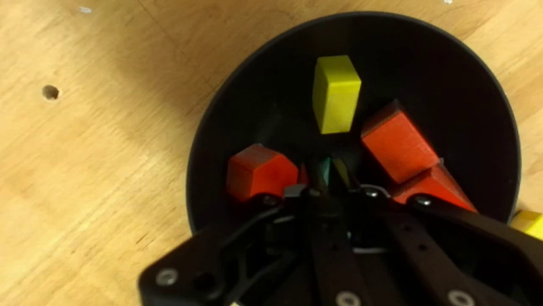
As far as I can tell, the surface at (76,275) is 223 millimetres from the camera.
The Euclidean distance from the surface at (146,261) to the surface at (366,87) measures 194 millimetres.
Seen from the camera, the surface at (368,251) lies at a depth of 97 millimetres.
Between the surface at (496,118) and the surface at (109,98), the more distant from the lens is the surface at (109,98).
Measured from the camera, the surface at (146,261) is 225 millimetres away.
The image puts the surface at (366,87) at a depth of 197 millimetres.
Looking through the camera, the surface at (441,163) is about 197 millimetres away.
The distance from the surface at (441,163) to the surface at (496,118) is 40 millimetres.
